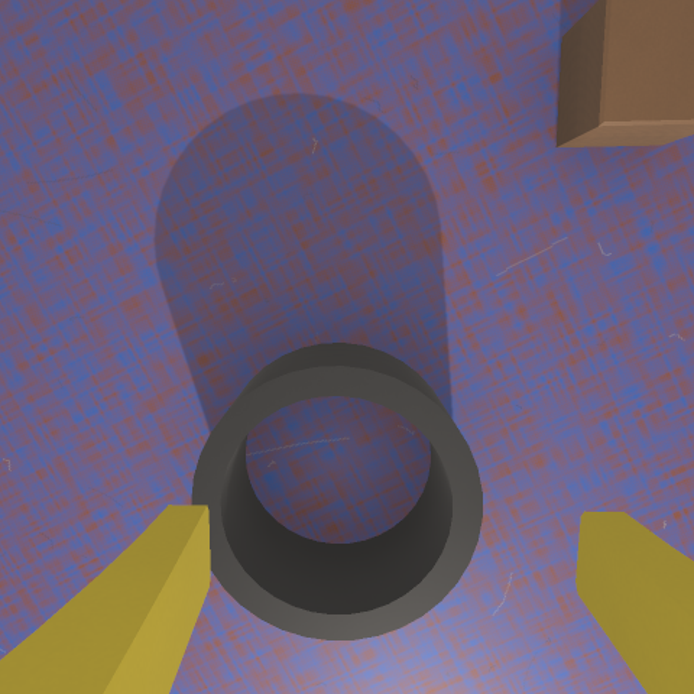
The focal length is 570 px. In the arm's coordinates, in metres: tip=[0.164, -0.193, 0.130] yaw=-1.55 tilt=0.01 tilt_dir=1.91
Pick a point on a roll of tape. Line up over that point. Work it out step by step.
Roll of tape: pixel (326, 571)
Where the gripper would land: (365, 381)
Offset right in the image ≈ -0.014 m
Offset up in the image ≈ -0.071 m
Image right, in the arm's axes = (cos(yaw), sin(yaw)) = (cos(-1.55), sin(-1.55)) = (0.021, -1.000)
Image up, in the arm's axes = (-sin(yaw), cos(yaw)) = (1.000, 0.021)
Move = offset right × image right + offset up × image up = -0.014 × (0.021, -1.000) + (-0.071) × (1.000, 0.021) = (-0.071, 0.013) m
Target = tip + move = (0.164, -0.193) + (-0.071, 0.013) = (0.093, -0.180) m
Distance to move = √((-0.071)² + 0.013²) = 0.072 m
Lined up before the move (within 0.02 m)? 0.072 ≥ 0.02, so no
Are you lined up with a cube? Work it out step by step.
Cube: pixel (645, 73)
Where the gripper would land: (365, 381)
Offset right in the image ≈ 0.080 m
Offset up in the image ≈ 0.104 m
Image right, in the arm's axes = (cos(yaw), sin(yaw)) = (cos(-1.55), sin(-1.55)) = (0.021, -1.000)
Image up, in the arm's axes = (-sin(yaw), cos(yaw)) = (1.000, 0.021)
Move = offset right × image right + offset up × image up = 0.080 × (0.021, -1.000) + 0.104 × (1.000, 0.021) = (0.106, -0.078) m
Target = tip + move = (0.164, -0.193) + (0.106, -0.078) = (0.270, -0.271) m
Distance to move = √(0.106² + (-0.078)²) = 0.132 m
Lined up (within 0.02 m)? 0.132 ≥ 0.02, so no
